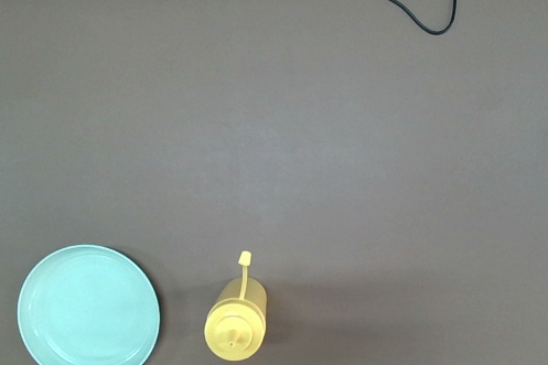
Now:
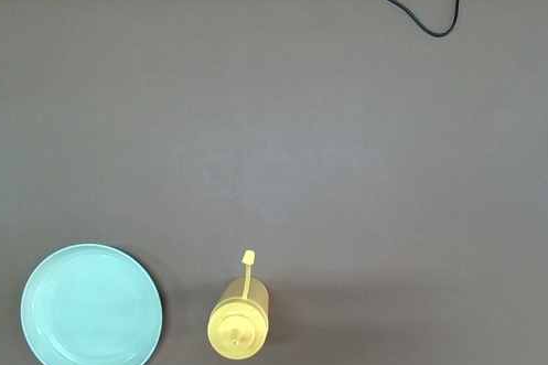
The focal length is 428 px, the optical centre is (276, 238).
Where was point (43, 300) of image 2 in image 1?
[40, 301]
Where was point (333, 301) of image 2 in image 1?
[331, 301]
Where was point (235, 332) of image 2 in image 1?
[232, 333]
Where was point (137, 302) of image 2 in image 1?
[134, 303]
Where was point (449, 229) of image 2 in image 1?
[447, 228]
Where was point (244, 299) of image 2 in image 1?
[241, 300]
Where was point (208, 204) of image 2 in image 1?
[206, 204]
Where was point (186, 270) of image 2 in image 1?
[184, 271]
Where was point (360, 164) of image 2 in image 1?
[357, 163]
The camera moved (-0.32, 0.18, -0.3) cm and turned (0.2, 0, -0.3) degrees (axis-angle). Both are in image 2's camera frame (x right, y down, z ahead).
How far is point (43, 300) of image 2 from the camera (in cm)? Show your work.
Match in image 1: (40, 301)
Lens distortion: small
Corrected for the turn = (40, 301) rotated by (-0.2, 0, 0.3) degrees = (40, 301)
Disparity in x = 40 − 43 = -3 px, too small to triangulate
Estimated depth ≈ 59.7 cm
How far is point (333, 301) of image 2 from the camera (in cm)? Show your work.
Match in image 1: (331, 301)
Lens distortion: small
Corrected for the turn = (331, 301) rotated by (-0.2, 0, 0.3) degrees = (331, 303)
Disparity in x = 331 − 333 = -2 px, too small to triangulate
Estimated depth ≈ 60.2 cm
